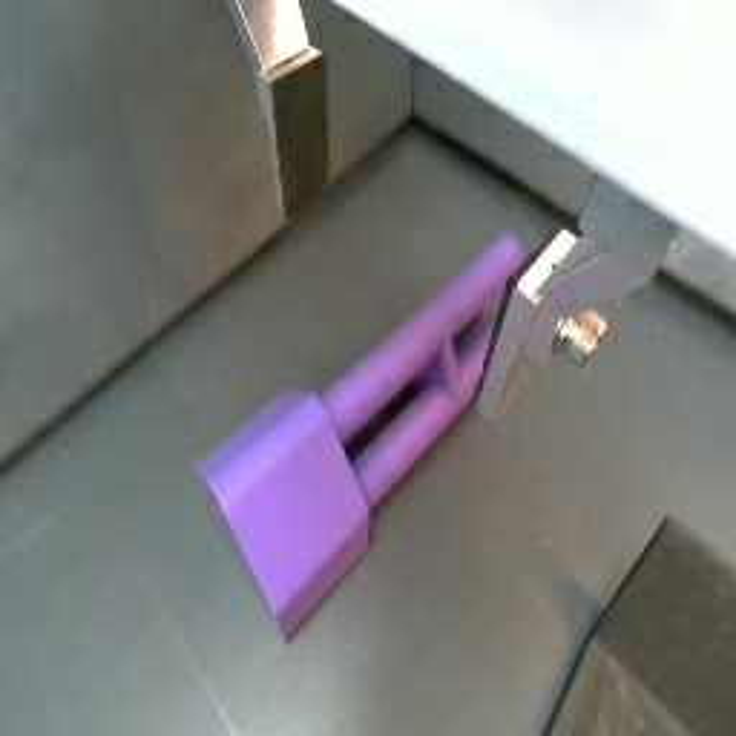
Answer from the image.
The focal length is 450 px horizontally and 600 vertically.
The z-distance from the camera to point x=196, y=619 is 16.8 cm.
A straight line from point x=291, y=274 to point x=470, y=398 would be 11.0 cm long.
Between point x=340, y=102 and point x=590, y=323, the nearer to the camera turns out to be point x=590, y=323.
